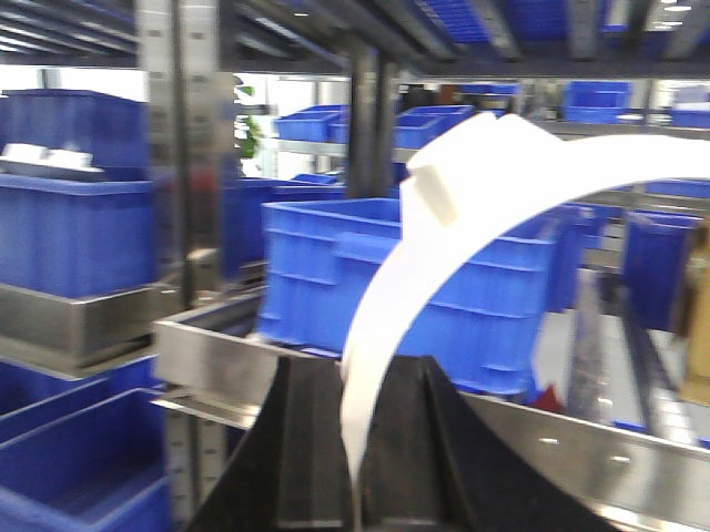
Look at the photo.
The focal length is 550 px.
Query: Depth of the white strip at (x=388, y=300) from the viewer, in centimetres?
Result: around 10.6 centimetres
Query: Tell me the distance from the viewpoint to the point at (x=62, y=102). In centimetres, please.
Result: around 107.0 centimetres
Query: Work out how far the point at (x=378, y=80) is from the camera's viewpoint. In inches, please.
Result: around 42.7 inches
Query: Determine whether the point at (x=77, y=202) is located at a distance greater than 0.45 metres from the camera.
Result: yes
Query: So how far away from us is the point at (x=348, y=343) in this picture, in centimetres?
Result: around 10.9 centimetres
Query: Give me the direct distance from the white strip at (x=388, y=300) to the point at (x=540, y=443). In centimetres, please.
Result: around 49.2 centimetres
